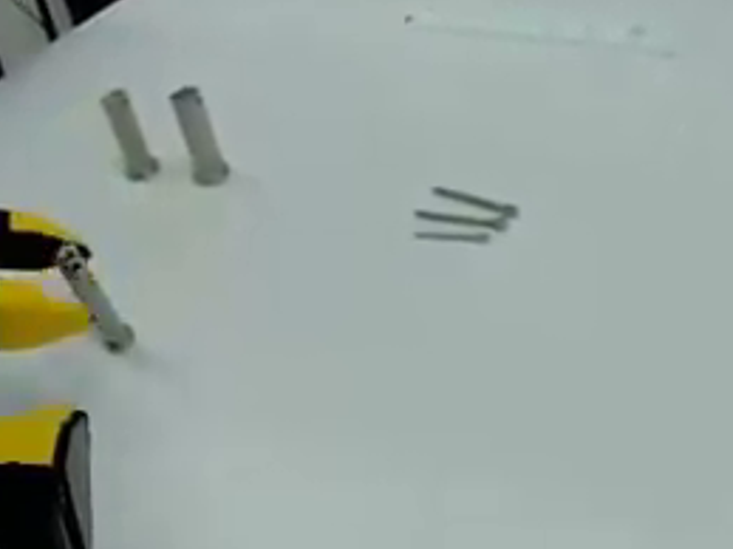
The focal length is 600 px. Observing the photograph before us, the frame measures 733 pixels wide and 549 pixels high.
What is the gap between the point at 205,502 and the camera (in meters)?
0.236

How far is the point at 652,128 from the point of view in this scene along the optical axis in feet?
1.195

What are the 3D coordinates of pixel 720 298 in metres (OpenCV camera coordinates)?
(0.173, 0.019, 0.262)

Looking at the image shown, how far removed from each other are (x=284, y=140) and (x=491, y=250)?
0.602 feet

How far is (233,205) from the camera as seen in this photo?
1.228ft

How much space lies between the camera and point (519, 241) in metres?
0.315

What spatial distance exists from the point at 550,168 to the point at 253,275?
0.188 meters

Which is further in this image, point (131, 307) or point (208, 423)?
point (131, 307)

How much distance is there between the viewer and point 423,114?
41.7 cm

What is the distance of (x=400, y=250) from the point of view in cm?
32.5

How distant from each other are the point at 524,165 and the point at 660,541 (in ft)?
0.785

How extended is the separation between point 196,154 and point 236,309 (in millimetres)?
126

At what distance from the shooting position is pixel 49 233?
28.0 cm

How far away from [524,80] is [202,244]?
0.877 ft

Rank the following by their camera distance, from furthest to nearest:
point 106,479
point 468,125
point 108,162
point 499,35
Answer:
point 499,35
point 108,162
point 468,125
point 106,479

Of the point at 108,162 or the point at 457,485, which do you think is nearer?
the point at 457,485

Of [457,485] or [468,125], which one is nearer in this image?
[457,485]

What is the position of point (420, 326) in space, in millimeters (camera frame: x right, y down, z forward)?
(25, 25, 286)

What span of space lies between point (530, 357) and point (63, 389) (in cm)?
23.3

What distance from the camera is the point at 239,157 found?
0.412m

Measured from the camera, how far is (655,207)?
12.32 inches

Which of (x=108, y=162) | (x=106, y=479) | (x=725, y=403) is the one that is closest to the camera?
(x=725, y=403)

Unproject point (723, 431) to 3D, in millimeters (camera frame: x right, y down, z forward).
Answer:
(146, 73, 216)
